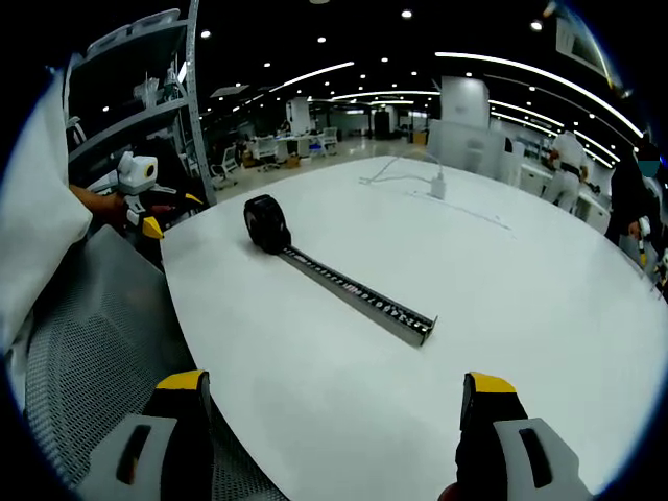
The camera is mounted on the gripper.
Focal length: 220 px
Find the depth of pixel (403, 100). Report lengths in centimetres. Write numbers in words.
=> Four hundred twenty-nine centimetres
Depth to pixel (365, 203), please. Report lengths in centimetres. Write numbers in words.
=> Forty-six centimetres
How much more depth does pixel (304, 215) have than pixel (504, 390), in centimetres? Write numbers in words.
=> Thirty-six centimetres
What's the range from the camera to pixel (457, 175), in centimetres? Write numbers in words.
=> Sixty-six centimetres
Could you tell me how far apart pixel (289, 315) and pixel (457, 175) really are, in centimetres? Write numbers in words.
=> Seventy-five centimetres
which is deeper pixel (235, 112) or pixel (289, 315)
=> Pixel (235, 112)
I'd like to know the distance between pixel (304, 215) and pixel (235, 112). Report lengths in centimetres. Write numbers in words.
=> Five hundred seventy-six centimetres
